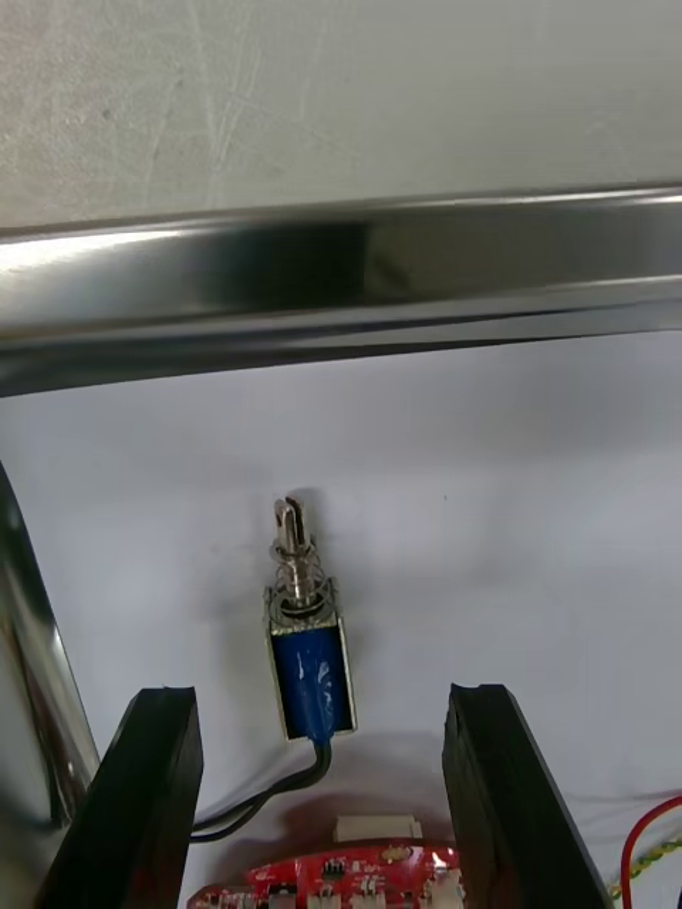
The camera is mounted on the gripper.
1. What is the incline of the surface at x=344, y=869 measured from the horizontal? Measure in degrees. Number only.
9
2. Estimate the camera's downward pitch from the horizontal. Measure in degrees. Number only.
68
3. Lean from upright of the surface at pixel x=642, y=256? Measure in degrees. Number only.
83
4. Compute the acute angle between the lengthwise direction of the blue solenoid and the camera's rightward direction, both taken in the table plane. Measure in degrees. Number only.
84
